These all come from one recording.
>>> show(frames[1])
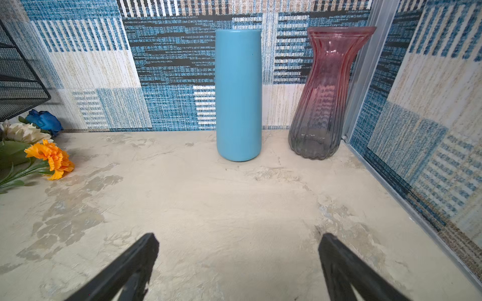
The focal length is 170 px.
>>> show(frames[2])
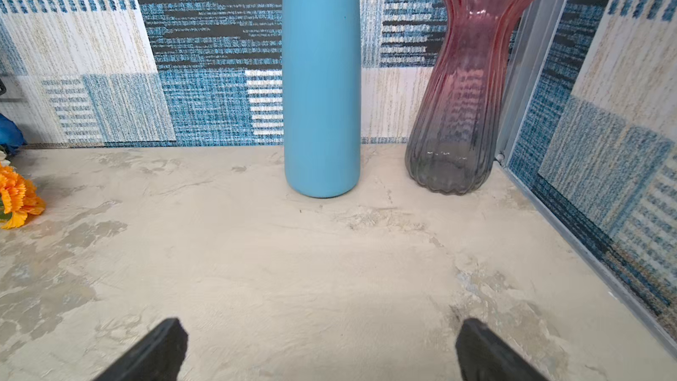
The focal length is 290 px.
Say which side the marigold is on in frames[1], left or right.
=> left
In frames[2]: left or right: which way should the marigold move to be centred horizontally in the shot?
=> right
